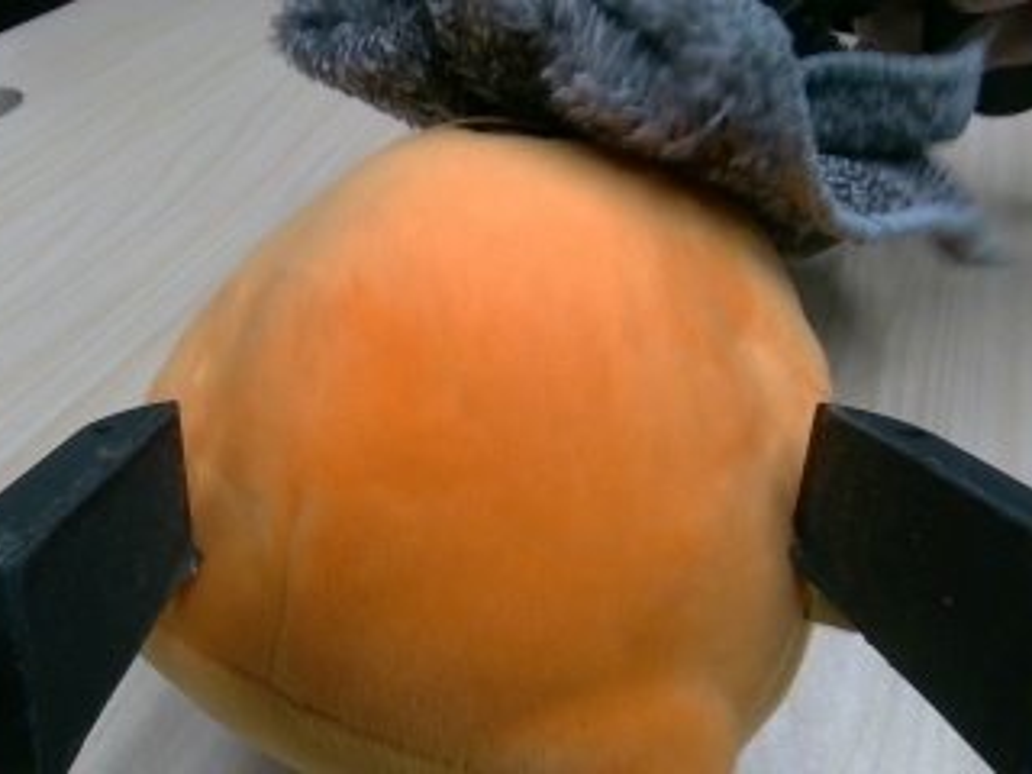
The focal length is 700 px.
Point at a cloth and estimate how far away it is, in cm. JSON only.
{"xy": [646, 82], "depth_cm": 11.1}
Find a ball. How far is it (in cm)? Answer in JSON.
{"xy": [504, 436], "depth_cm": 8.2}
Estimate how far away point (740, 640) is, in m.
0.086
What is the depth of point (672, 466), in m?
0.083
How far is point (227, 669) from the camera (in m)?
0.090
